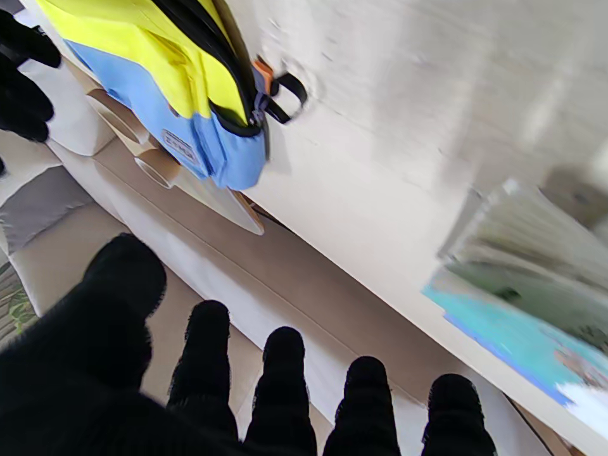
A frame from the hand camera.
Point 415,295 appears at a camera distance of 41 centimetres.
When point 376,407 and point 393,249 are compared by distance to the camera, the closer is point 376,407.
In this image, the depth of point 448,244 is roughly 27 centimetres.
